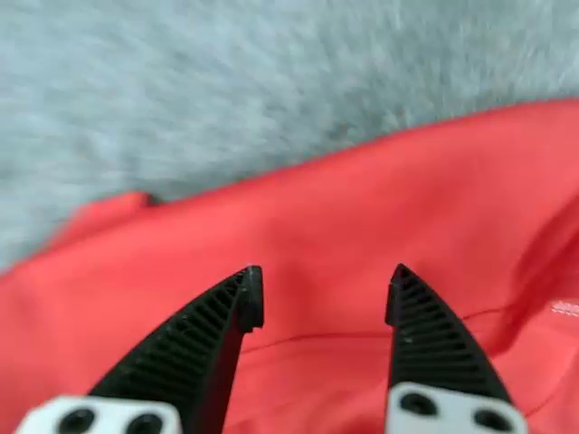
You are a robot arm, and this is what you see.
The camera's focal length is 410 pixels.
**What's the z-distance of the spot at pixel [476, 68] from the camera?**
It's about 0.164 m away.

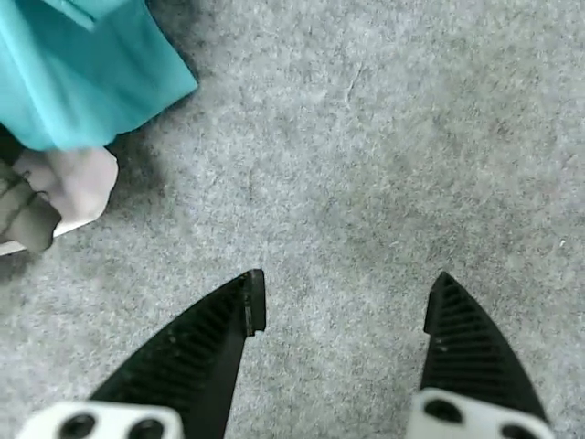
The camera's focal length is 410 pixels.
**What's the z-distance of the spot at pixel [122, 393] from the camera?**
It's about 0.080 m away.

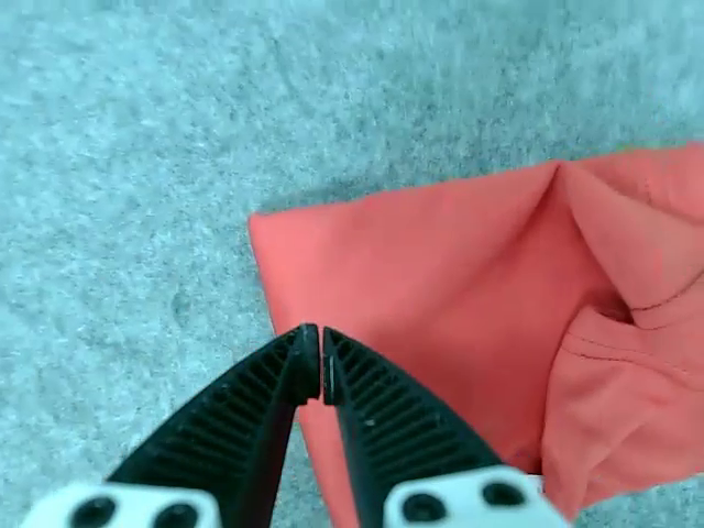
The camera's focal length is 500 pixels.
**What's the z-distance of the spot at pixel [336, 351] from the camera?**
It's about 0.117 m away.

